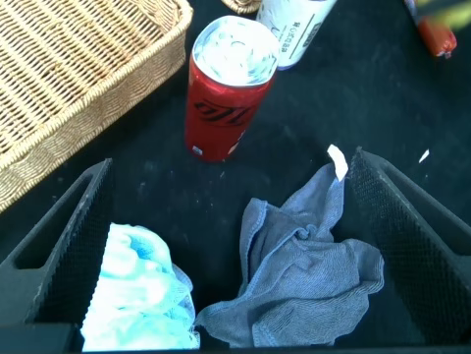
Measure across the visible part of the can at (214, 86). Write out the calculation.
Physical span: about 5.0 cm
Opposite edges: (188, 78), (262, 100)
Apparent span = sqrt((262 - 188)^2 + (100 - 78)^2) = 77 px
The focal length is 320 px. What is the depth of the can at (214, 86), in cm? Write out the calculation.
Distance from the camera = focal length * physical span / apparent span = 320 * 5.0 / 77 = 20.8 cm
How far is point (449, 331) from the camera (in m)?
0.07
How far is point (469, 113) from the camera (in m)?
0.38
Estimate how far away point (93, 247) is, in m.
0.10
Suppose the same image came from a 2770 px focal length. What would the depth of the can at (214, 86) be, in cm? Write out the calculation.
Distance from the camera = focal length * physical span / apparent span = 2770 * 5.0 / 77 = 179.9 cm
